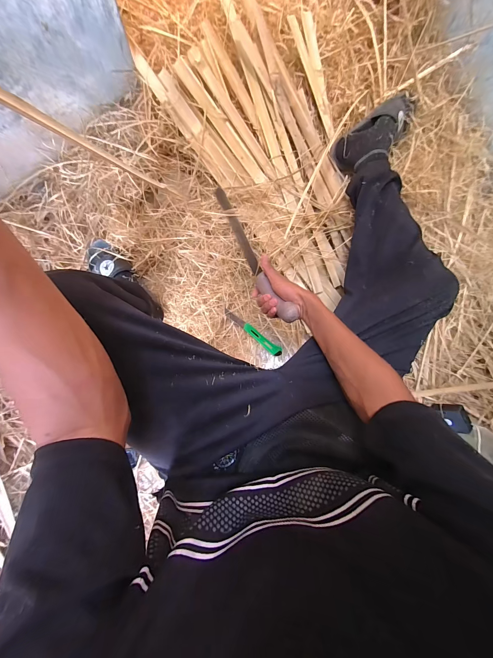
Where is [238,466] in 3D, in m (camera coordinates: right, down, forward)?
(-0.012, 0.206, 0.385)

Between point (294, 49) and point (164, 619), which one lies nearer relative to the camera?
point (164, 619)

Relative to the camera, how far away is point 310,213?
27.70 inches

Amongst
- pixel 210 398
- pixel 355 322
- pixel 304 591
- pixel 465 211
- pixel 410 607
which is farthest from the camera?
pixel 465 211

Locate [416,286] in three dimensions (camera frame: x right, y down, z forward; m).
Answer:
(0.309, -0.077, 0.465)

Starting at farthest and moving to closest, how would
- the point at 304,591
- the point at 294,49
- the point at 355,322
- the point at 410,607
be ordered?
the point at 294,49 → the point at 355,322 → the point at 304,591 → the point at 410,607

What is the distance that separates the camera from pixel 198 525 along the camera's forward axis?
0.26 m

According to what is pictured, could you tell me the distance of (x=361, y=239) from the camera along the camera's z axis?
1.877ft

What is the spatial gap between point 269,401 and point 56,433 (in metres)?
0.27

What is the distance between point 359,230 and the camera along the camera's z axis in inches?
23.00

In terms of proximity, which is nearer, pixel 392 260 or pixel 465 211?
pixel 392 260

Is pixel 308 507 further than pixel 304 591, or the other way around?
pixel 308 507

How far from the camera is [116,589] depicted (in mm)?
190

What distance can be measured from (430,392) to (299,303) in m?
0.66

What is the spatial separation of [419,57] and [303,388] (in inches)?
37.99

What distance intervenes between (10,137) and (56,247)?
24.3 cm

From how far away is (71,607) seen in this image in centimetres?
16.8

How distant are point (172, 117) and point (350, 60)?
0.51m

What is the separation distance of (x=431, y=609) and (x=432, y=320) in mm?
400

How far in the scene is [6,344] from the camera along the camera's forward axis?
0.18m

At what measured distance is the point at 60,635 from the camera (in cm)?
16.0

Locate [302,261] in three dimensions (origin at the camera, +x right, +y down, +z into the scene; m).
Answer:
(0.156, -0.188, 0.717)

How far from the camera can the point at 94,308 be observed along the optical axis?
256 mm
